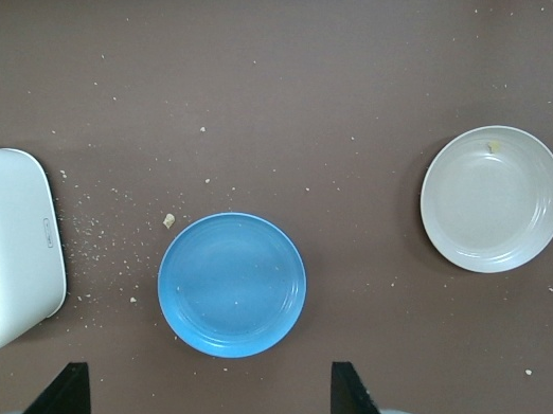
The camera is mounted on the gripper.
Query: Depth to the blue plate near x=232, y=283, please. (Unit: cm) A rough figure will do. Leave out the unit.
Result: 56
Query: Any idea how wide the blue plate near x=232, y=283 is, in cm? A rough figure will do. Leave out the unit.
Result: 20
